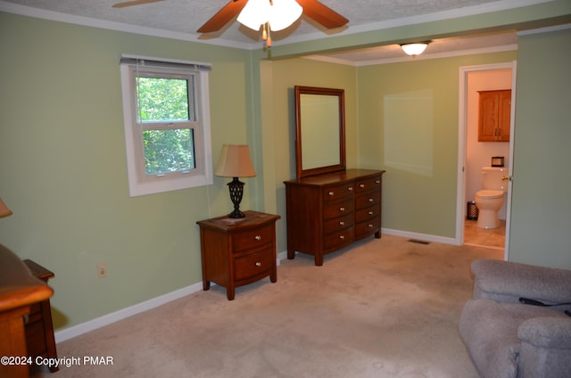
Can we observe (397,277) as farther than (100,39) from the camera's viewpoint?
Yes

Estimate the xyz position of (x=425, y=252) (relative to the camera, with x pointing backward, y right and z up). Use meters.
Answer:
(-4.91, 1.57, -0.72)

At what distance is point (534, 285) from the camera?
2.44 m

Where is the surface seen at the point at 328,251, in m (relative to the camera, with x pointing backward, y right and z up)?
(-4.60, 0.46, -0.66)

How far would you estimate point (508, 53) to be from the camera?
4.59 meters

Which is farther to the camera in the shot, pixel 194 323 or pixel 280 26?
pixel 194 323

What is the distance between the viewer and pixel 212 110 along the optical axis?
393cm

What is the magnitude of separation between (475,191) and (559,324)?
16.4 ft

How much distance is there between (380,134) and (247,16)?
4018 millimetres

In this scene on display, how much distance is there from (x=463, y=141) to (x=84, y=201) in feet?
13.2

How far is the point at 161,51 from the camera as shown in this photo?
11.5ft

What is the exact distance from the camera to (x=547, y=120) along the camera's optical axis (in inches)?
138

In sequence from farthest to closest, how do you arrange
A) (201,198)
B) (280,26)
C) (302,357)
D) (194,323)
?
1. (201,198)
2. (194,323)
3. (302,357)
4. (280,26)

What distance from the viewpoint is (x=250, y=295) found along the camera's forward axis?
3.78 m

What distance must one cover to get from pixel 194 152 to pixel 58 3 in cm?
158

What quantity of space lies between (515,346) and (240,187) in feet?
8.27

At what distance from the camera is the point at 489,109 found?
607 centimetres

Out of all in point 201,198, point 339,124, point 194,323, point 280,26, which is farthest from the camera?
point 339,124

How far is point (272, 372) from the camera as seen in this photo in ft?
8.58

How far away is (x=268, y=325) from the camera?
3209 millimetres

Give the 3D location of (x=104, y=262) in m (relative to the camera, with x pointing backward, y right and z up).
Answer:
(-3.27, -1.36, -0.55)

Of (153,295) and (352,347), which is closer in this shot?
(352,347)

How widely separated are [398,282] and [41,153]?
308cm
